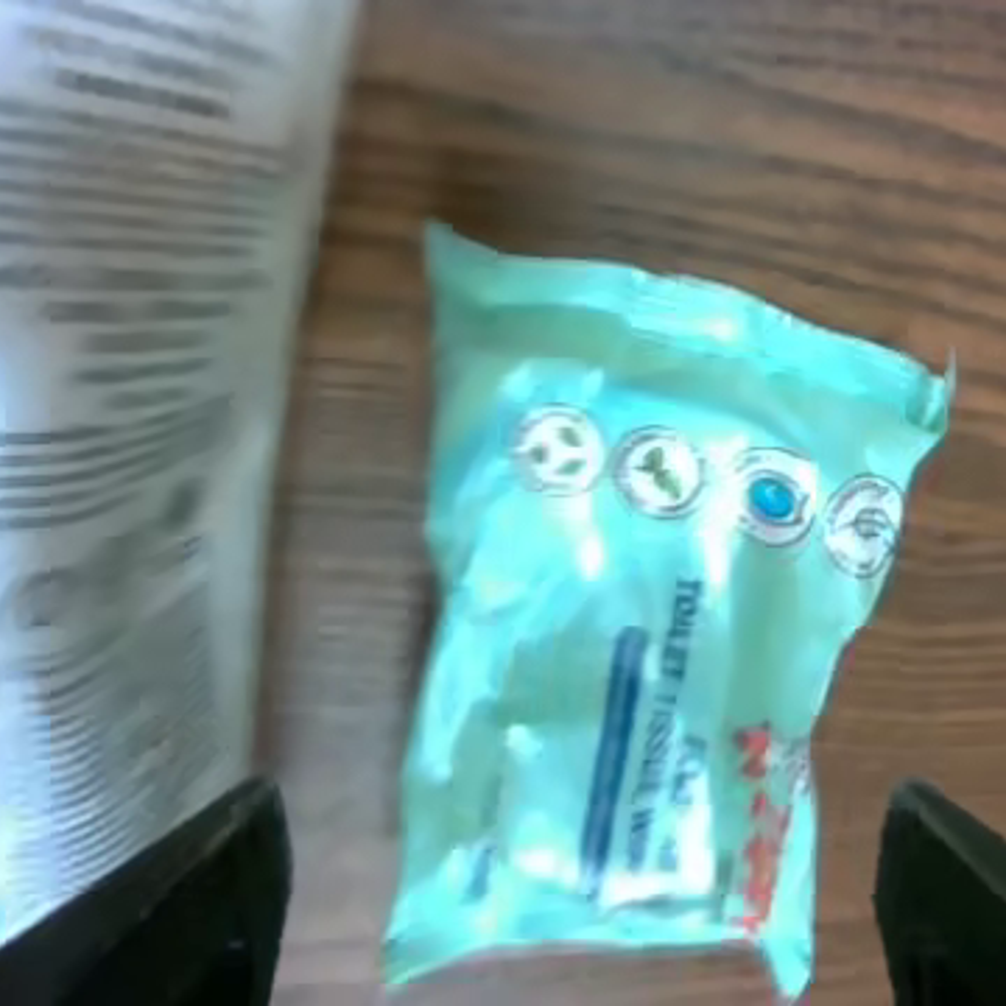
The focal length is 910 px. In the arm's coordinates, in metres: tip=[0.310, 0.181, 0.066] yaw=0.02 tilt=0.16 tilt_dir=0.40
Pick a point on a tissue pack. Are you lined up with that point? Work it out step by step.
Tissue pack: at (644, 672)
Where the gripper would land: (537, 643)
Gap right in the picture ≈ 0.015 m
Gap up in the picture ≈ -0.004 m
Picture right, in the arm's axes = (cos(yaw), sin(yaw)) = (cos(0.02), sin(0.02)) = (1.000, 0.020)
Picture up, in the arm's axes = (-sin(yaw), cos(yaw)) = (-0.020, 1.000)
Move = gap right × picture right + gap up × picture up = 0.015 × (1.000, 0.020) + (-0.004) × (-0.020, 1.000) = (0.015, -0.004) m
New position = tip + move = (0.310, 0.181) + (0.015, -0.004) = (0.325, 0.177) m
Distance to move = √(0.015² + (-0.004)²) = 0.016 m
Lined up (within 0.02 m)? 0.016 < 0.02, so yes
